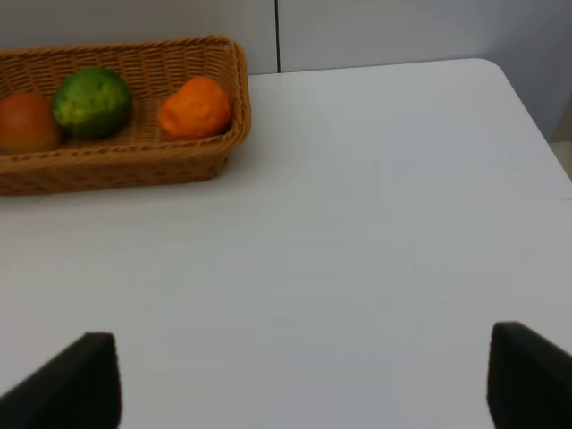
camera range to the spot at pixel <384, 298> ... 45 cm
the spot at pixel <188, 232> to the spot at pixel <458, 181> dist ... 27 cm
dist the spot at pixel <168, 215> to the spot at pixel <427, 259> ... 25 cm
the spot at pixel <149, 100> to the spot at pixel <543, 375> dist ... 60 cm
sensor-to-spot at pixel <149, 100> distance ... 64 cm
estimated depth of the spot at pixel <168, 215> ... 53 cm
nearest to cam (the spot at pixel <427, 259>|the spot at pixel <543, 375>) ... the spot at pixel <543, 375>
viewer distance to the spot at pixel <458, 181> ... 55 cm
